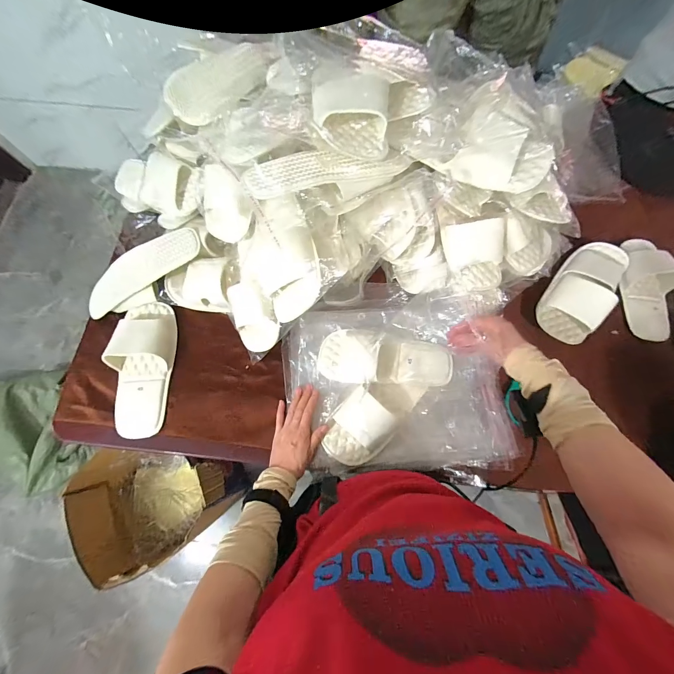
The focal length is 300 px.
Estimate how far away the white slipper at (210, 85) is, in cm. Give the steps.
Edge pixels: (172, 112), (266, 49)
True span parallel to the image plane ≈ 24.3 cm
Apparent span = √((266 - 172)² + (112 - 49)²) = 113 px
Depth = focal length · true span / apparent span = 300 · 24.3 / 113 = 64.5 cm
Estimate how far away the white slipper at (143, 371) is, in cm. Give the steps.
Edge pixels: (150, 303), (125, 439)
True span parallel to the image plane ≈ 26.6 cm
Apparent span = √((150 - 125)² + (439 - 303)²) = 138 px
Depth = focal length · true span / apparent span = 300 · 26.6 / 138 = 57.8 cm
